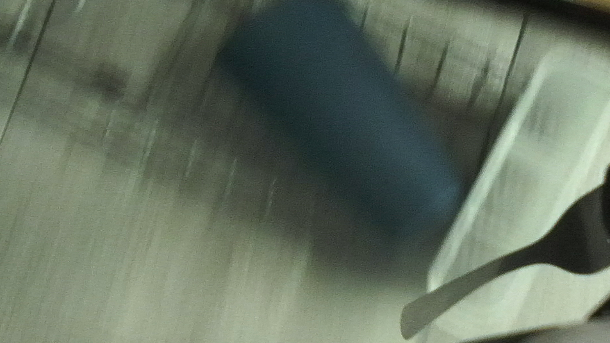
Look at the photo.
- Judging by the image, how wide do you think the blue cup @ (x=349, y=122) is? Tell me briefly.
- For the blue cup @ (x=349, y=122), the width is 65 millimetres.
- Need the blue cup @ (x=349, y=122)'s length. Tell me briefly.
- The longest side of the blue cup @ (x=349, y=122) is approximately 149 millimetres.
